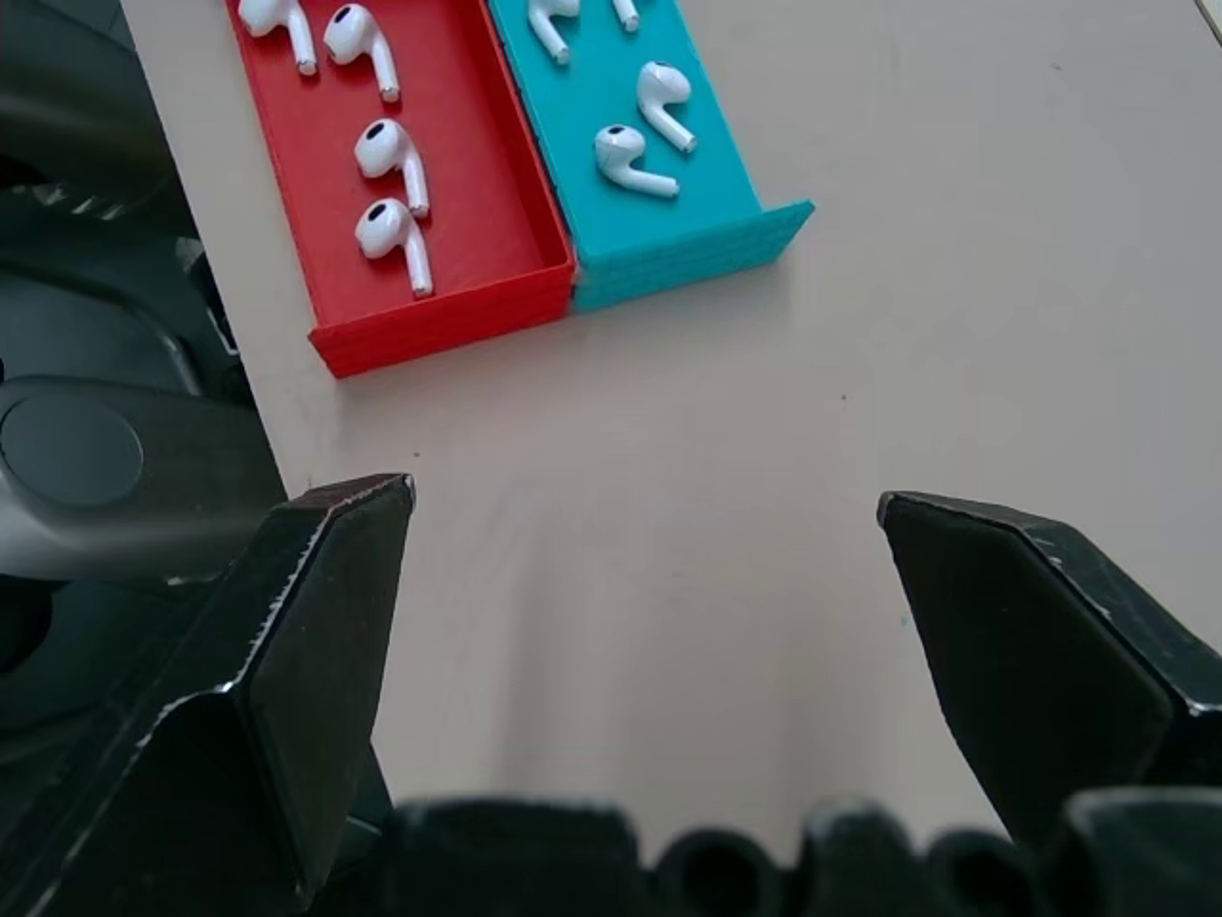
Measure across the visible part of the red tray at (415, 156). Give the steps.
Actual size ≈ 8.0 cm
Edges: (280, 190), (529, 128)
Size in pixels = sqrt((529 - 280)^2 + (190 - 128)^2) = 257 px
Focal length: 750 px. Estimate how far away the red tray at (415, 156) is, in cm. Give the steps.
Distance from the camera = focal length * actual size / size in pixels = 750 * 8.0 / 257 = 23.3 cm
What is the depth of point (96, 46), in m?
0.377
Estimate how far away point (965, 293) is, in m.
0.249
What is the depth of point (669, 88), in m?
0.243
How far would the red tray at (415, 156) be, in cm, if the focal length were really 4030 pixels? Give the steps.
Distance from the camera = focal length * actual size / size in pixels = 4030 * 8.0 / 257 = 125.4 cm
